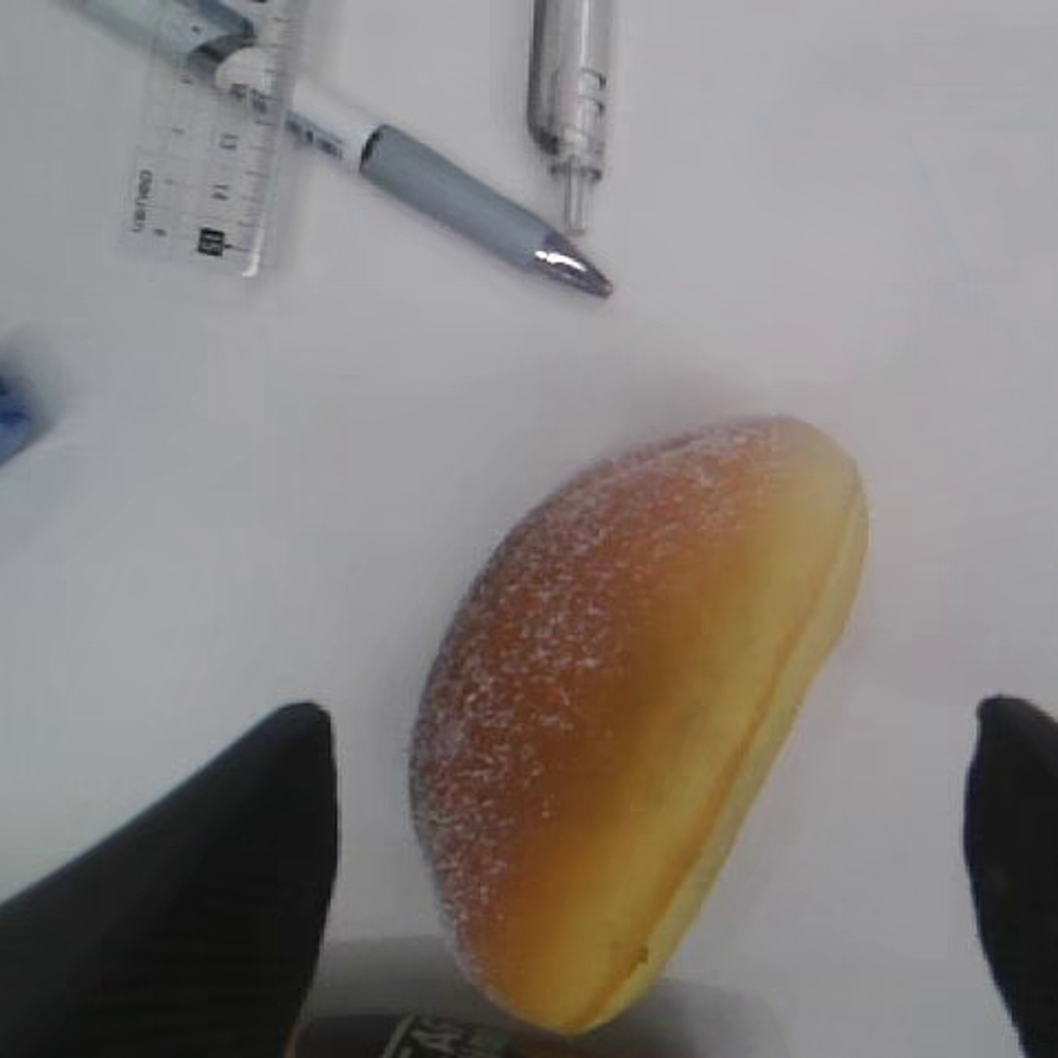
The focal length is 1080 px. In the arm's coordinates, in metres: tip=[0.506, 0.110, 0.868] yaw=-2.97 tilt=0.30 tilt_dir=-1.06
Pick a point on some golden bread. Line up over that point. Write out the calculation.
Golden bread: pixel (633, 704)
Spot straight below the gripper: (679, 670)
Offset right in the image ≈ -0.007 m
Offset up in the image ≈ -0.006 m
Image right, in the arm's axes = (cos(yaw), sin(yaw)) = (cos(-2.97), sin(-2.97)) = (-0.985, -0.171)
Image up, in the arm's axes = (-sin(yaw), cos(yaw)) = (0.171, -0.985)
Move = offset right × image right + offset up × image up = -0.007 × (-0.985, -0.171) + (-0.006) × (0.171, -0.985) = (0.006, 0.007) m
New position = tip + move = (0.506, 0.110) + (0.006, 0.007) = (0.512, 0.117) m
Distance to move = √(0.006² + 0.007²) = 0.009 m
Lined up before moving (within 0.02 m)? 0.009 < 0.02, so yes
